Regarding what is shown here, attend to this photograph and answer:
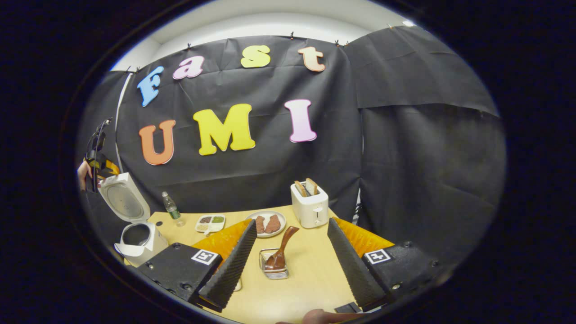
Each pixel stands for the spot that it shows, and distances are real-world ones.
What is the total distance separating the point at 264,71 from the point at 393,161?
1016 millimetres

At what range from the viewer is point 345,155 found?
945 millimetres

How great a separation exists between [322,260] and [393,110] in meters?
0.894

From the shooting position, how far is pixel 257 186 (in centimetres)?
87.9

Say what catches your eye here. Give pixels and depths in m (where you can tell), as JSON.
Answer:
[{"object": "divided tray", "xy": [209, 222], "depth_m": 0.609}, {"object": "small wire-mesh chopstick holder", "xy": [273, 265]}, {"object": "plate", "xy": [267, 222], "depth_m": 0.624}, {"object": "white toaster", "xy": [309, 206], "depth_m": 0.532}]

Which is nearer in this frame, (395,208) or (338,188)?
(395,208)

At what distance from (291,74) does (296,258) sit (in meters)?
1.124

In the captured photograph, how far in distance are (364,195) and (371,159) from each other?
305 millimetres

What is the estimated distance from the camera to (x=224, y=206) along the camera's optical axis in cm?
84.4

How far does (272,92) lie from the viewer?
0.802 m

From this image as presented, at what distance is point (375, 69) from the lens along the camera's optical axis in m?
0.626

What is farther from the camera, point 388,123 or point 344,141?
point 344,141

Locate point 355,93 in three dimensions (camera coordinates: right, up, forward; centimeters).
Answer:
(49.5, 59.4, 87.3)

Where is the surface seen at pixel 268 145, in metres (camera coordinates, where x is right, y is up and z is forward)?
(-0.120, 0.128, 0.855)

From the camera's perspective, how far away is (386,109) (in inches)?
25.71

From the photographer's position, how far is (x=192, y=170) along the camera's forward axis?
759 mm

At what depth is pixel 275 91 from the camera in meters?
0.804

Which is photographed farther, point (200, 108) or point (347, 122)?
point (347, 122)
